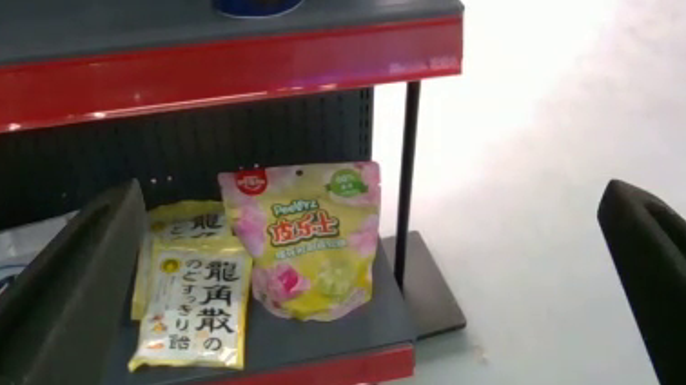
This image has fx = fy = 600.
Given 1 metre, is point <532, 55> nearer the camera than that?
no
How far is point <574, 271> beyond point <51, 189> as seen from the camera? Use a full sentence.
The depth of point <574, 271> minus the depth of point <51, 189> comes out to 0.69 metres.
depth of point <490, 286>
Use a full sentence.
The estimated depth of point <490, 286> from the camera is 1.48 metres.
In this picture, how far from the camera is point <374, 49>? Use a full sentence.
From the lens, point <374, 49> is about 0.41 metres away.
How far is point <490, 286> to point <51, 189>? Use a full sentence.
From point <490, 286> to point <51, 189> it is 1.04 metres.
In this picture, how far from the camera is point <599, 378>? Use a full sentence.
Seen from the camera, point <599, 378> lies at a depth of 1.29 metres.
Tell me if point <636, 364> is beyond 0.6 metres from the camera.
yes
